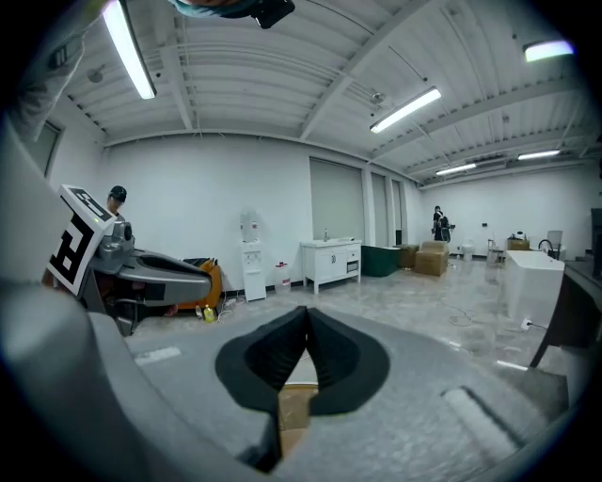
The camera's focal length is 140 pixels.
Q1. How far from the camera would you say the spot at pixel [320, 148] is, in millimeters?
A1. 2822 mm

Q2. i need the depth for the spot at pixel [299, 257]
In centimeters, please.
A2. 260.5 cm

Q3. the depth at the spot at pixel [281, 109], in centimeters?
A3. 185.1 cm

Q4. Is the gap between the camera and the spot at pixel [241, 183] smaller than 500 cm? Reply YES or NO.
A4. YES

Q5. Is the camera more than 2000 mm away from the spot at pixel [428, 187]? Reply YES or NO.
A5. YES

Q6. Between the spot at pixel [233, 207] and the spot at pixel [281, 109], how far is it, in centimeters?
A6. 178.9 cm

